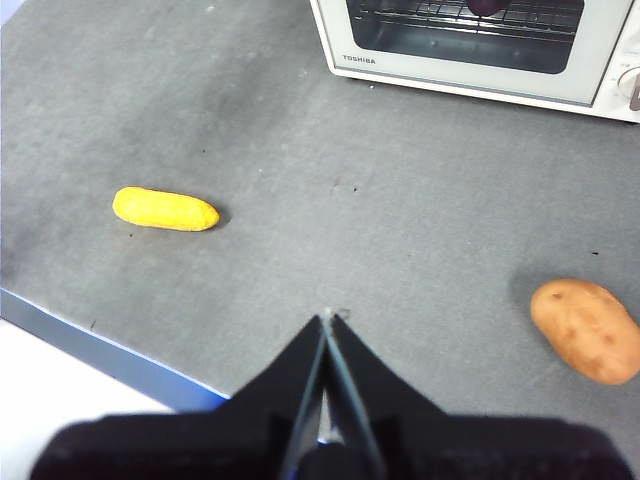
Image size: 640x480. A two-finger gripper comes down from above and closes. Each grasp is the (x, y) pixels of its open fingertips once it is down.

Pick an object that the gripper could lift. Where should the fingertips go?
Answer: [[156, 245], [178, 187]]

